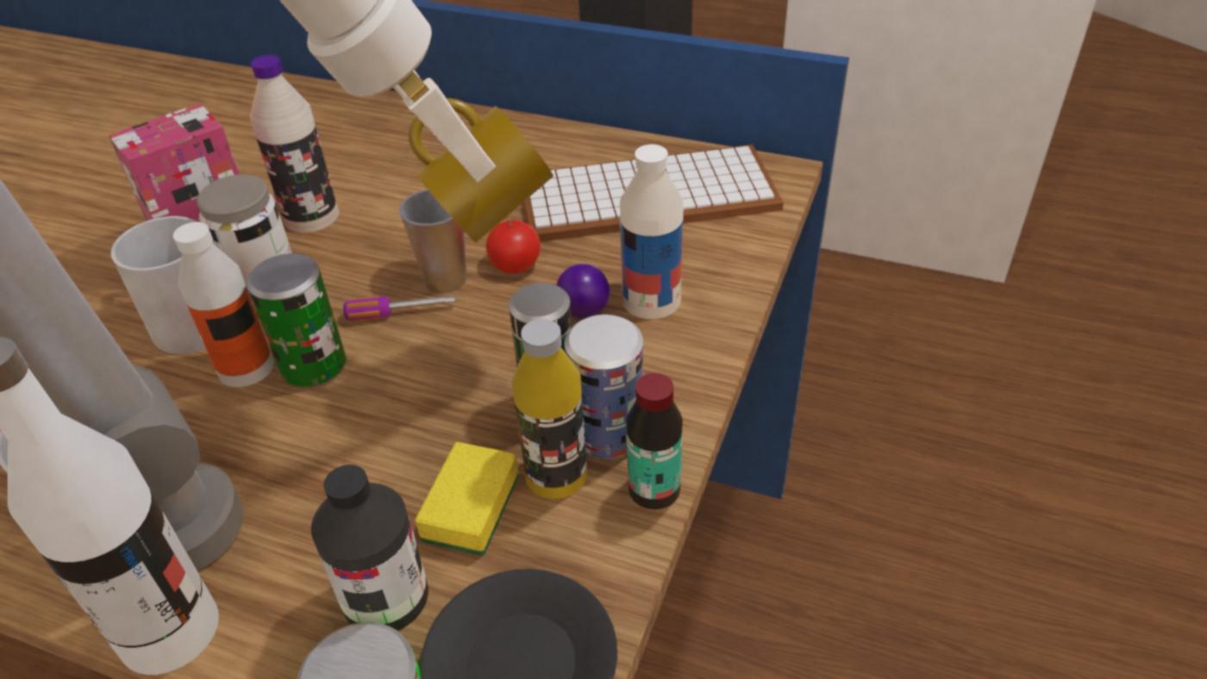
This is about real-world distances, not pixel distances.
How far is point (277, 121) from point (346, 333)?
0.816ft

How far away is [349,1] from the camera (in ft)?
2.10

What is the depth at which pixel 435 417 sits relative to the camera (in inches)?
35.72

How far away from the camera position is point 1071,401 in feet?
6.02

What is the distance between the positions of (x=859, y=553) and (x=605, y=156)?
822mm

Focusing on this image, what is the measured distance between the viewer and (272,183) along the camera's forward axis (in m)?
1.10

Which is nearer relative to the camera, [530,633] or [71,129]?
[530,633]

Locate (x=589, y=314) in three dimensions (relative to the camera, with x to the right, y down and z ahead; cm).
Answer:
(-1.5, -2.6, 97.9)

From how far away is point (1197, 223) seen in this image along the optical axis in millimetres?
2227

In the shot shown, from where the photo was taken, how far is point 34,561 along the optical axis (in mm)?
803

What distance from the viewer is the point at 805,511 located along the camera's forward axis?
1.67 meters

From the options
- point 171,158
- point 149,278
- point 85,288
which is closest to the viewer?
point 149,278

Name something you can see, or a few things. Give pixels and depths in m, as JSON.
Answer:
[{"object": "mug", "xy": [495, 186], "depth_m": 0.775}, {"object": "bottle", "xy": [222, 308], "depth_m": 0.881}]

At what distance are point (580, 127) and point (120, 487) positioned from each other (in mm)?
821

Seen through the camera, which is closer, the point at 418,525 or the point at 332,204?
the point at 418,525

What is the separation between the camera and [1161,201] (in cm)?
229.6

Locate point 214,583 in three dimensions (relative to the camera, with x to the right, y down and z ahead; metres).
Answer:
(-0.319, 0.200, 0.781)

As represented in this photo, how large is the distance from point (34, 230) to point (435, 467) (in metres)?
0.38
